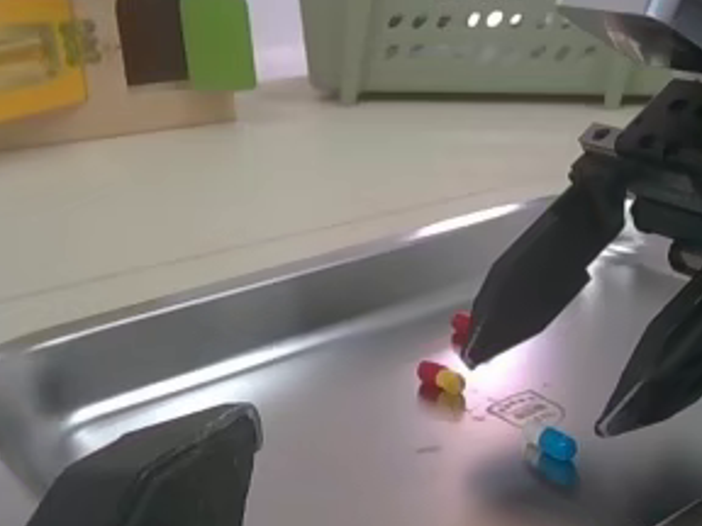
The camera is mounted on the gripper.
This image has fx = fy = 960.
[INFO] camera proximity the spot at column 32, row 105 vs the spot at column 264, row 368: spot at column 264, row 368
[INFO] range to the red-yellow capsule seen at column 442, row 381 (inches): 12.0
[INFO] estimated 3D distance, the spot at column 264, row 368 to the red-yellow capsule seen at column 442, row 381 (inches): 2.6
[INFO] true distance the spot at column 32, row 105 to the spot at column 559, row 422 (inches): 19.3
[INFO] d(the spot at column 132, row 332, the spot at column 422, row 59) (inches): 19.0
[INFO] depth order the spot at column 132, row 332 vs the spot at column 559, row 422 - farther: spot at column 132, row 332
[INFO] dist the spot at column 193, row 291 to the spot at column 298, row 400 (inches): 2.5
